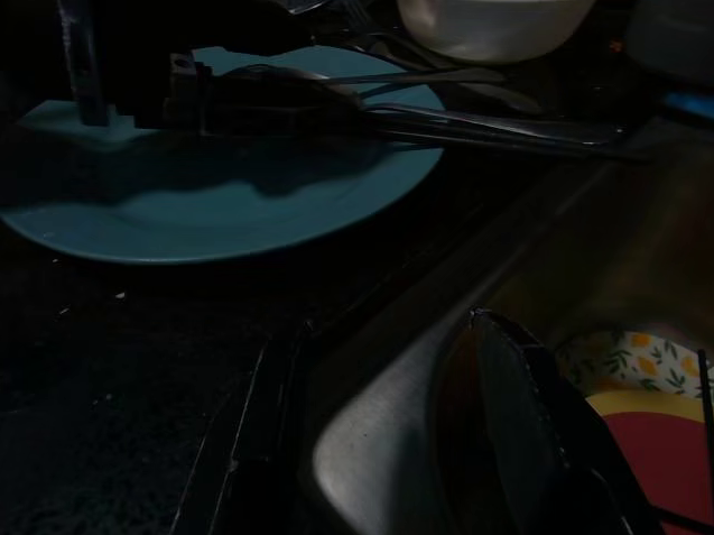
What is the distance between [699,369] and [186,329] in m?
0.416

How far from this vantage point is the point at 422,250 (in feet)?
0.618

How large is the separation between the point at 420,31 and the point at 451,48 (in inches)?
1.07

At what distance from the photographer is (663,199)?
32.7cm

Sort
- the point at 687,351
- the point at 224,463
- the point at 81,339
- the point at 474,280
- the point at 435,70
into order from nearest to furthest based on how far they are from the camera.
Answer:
1. the point at 224,463
2. the point at 81,339
3. the point at 474,280
4. the point at 435,70
5. the point at 687,351

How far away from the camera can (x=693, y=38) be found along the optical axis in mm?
296

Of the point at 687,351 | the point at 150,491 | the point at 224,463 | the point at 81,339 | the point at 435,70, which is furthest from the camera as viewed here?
the point at 687,351

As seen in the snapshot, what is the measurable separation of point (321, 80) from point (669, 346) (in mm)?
366

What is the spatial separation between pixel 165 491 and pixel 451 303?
4.85 inches

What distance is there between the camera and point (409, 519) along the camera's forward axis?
0.126 metres

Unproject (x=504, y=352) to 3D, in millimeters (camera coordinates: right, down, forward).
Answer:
(30, 17, 92)

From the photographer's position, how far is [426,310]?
17.9cm

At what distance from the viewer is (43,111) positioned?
0.729 ft

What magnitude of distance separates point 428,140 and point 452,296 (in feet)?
0.271

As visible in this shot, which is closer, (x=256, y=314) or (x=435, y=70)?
(x=256, y=314)

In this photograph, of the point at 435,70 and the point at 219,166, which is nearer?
the point at 219,166

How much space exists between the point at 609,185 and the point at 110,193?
290mm

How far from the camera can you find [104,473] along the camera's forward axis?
11.1cm

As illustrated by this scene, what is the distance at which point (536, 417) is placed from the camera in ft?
0.250

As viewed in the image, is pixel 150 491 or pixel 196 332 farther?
pixel 196 332

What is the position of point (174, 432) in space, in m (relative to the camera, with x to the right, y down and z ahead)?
(-0.049, 0.044, 0.120)

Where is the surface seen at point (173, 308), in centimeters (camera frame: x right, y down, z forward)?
(-6.2, 1.4, 15.1)

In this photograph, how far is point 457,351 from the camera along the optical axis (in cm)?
18.2
